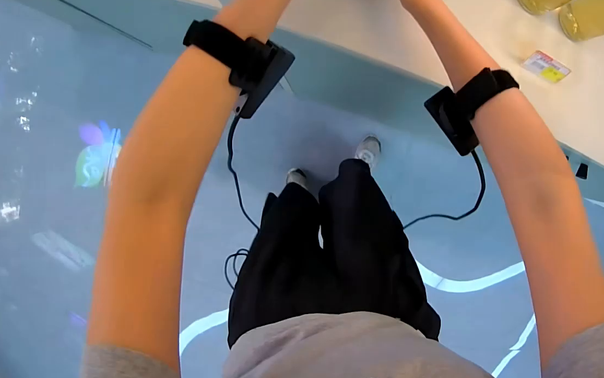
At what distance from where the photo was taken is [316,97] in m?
1.267

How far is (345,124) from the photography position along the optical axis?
130.3 centimetres

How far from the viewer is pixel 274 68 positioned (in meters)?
0.271

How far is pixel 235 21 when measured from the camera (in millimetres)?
201

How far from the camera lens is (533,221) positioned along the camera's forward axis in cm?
21.7

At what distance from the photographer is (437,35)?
0.890 ft

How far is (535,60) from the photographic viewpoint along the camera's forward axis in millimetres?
347

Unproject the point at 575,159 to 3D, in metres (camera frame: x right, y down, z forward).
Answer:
(0.502, -0.041, 0.469)

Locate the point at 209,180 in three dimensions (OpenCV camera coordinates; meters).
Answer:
(-0.408, -0.031, 1.443)

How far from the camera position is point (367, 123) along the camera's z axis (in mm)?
1303

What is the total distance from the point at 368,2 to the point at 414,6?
0.112m

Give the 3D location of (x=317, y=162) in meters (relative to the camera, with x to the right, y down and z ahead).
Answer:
(0.062, -0.107, 1.340)

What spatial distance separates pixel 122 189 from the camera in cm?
19.9
